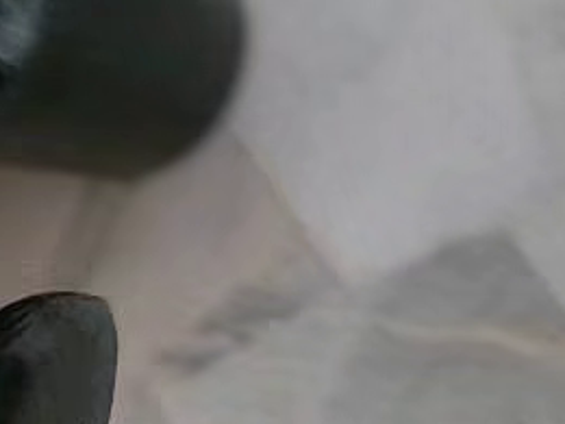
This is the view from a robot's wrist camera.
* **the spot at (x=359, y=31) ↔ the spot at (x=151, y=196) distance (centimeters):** 23.2
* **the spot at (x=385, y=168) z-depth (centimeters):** 68.7
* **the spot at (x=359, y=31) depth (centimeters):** 70.8
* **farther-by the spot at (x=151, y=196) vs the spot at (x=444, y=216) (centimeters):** 11.5
